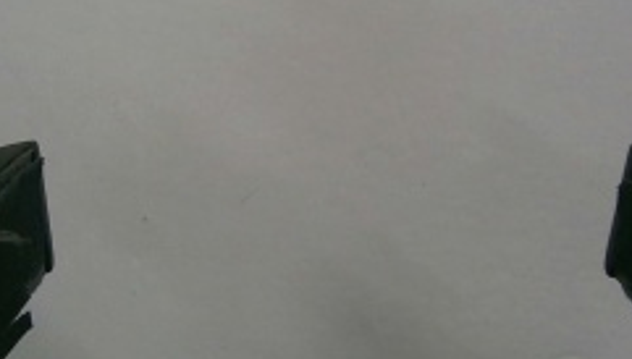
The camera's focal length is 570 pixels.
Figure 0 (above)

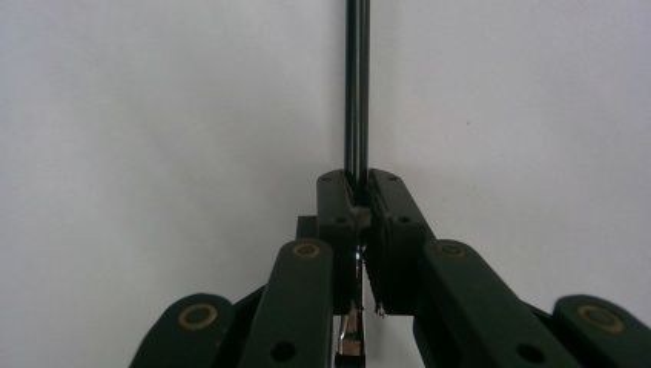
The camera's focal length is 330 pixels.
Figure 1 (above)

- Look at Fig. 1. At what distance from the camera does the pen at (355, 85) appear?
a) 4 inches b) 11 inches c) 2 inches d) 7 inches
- a)
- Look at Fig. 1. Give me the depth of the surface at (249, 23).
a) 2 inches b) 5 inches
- b)
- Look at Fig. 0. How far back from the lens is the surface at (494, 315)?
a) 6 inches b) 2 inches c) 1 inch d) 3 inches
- a)
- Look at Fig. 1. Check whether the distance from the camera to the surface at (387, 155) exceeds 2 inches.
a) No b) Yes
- b)
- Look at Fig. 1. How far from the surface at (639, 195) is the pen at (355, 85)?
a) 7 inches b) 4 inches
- b)
